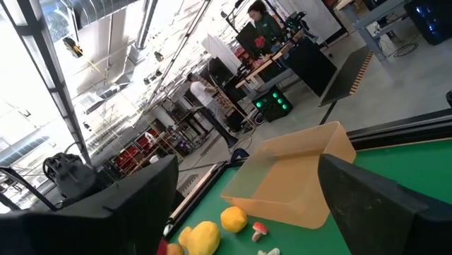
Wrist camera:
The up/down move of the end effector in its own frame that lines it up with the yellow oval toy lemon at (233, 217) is 11 inches down.
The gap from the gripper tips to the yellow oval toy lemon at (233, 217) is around 16 inches.
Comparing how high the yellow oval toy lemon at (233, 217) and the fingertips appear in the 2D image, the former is lower.
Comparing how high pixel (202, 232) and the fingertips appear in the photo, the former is lower.
